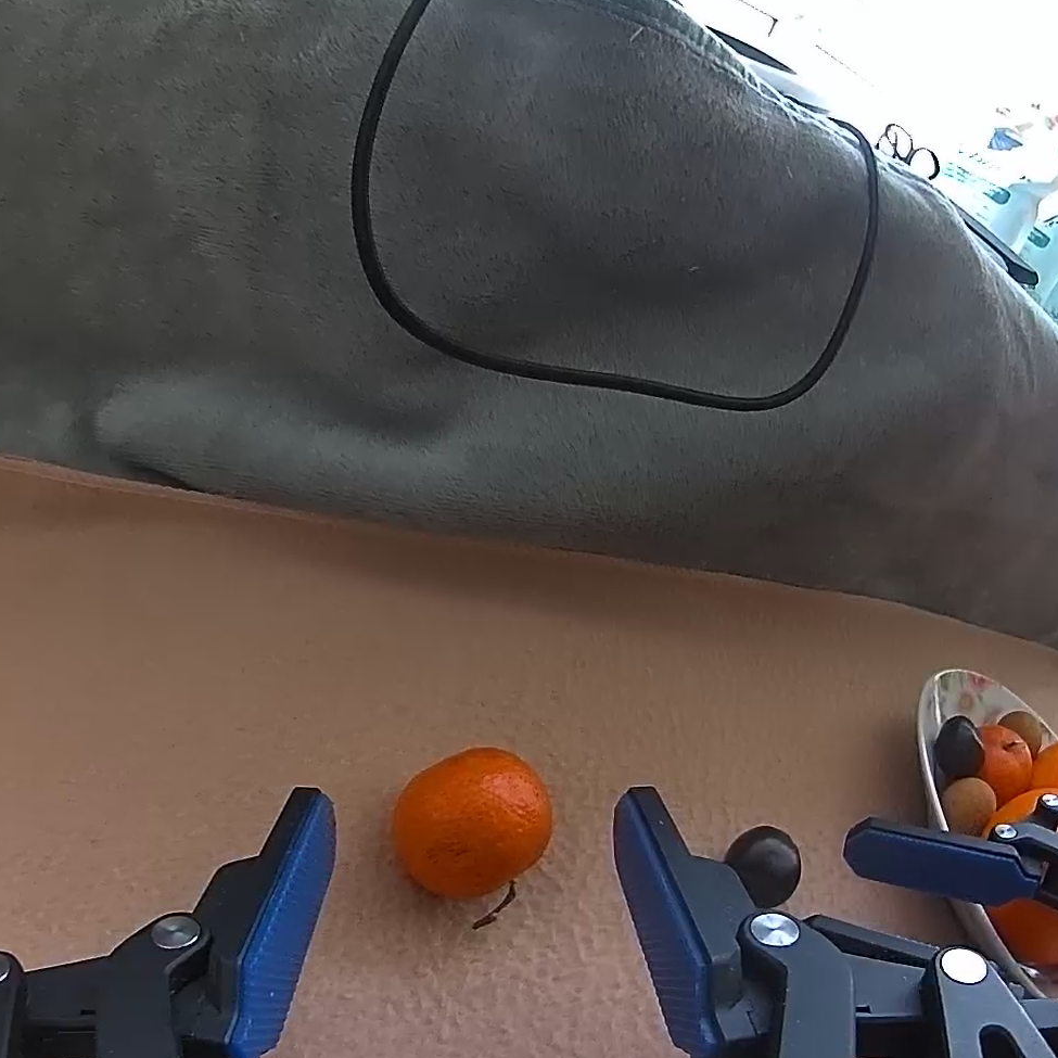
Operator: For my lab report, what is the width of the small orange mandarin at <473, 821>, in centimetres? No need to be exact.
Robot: 3 centimetres
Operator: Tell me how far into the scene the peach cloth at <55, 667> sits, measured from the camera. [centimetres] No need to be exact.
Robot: 15 centimetres
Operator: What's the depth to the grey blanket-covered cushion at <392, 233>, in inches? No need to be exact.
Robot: 6 inches
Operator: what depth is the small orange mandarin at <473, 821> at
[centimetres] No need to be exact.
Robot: 14 centimetres
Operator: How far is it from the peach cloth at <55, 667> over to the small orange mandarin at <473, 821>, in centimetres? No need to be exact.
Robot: 12 centimetres
